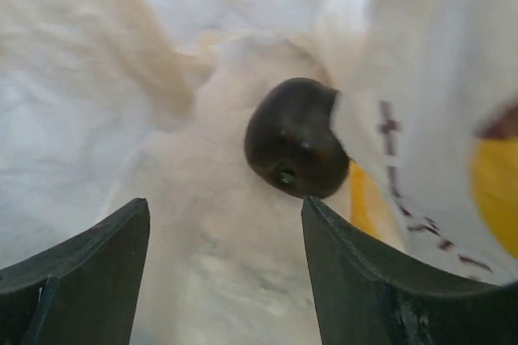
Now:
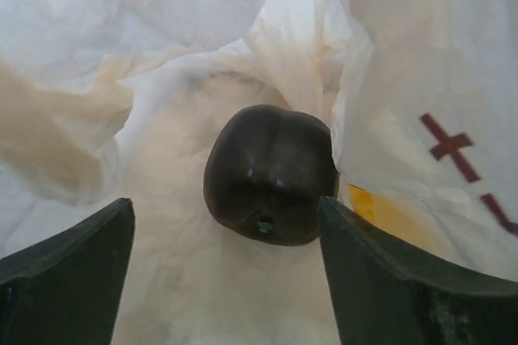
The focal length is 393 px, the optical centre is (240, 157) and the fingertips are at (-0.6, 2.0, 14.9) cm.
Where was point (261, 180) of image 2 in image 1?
[290, 140]
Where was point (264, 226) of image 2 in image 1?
[287, 177]
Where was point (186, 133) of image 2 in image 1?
[242, 91]
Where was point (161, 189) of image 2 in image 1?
[211, 134]
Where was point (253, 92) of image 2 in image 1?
[306, 66]
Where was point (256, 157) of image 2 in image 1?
[290, 120]
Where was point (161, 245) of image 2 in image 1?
[201, 179]
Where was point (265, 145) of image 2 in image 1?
[299, 111]
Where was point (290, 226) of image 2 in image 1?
[307, 180]
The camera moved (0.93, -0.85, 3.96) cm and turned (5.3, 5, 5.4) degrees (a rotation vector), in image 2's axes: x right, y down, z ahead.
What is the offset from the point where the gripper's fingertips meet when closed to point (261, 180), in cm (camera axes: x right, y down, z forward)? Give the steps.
Match in image 1: (290, 140)
Lens distortion: small
With the camera's turn undone = (290, 140) rotated by (-5.3, -5, -5.4) degrees = (255, 173)
Parallax in y = 173 - 180 = -7 px, too small to triangulate
Depth ≈ 16.4 cm
Right of the camera = (x - centre x) · depth / focal length = (261 - 240) · 16.4 / 393 = 0.9 cm
Down from the camera = (y - centre y) · depth / focal length = (180 - 157) · 16.4 / 393 = 1.0 cm
Offset = (right, down, depth) - fingertips = (0.9, 1.0, 16.4) - (-0.6, 2.0, 14.9) = (1.5, -1.0, 1.5) cm
Between the fingers? no
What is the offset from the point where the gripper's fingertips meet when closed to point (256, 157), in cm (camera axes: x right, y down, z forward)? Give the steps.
Match in image 1: (290, 120)
Lens distortion: small
With the camera's turn undone = (290, 120) rotated by (-5.3, -5, -5.4) degrees = (253, 154)
Parallax in x = 253 - 256 = -3 px, too small to triangulate
Depth ≈ 16.7 cm
Right of the camera = (x - centre x) · depth / focal length = (256 - 240) · 16.7 / 393 = 0.7 cm
Down from the camera = (y - centre y) · depth / focal length = (157 - 157) · 16.7 / 393 = 0.0 cm
Offset = (right, down, depth) - fingertips = (0.7, 0.0, 16.7) - (-0.6, 2.0, 14.9) = (1.3, -2.0, 1.8) cm
Between the fingers? no
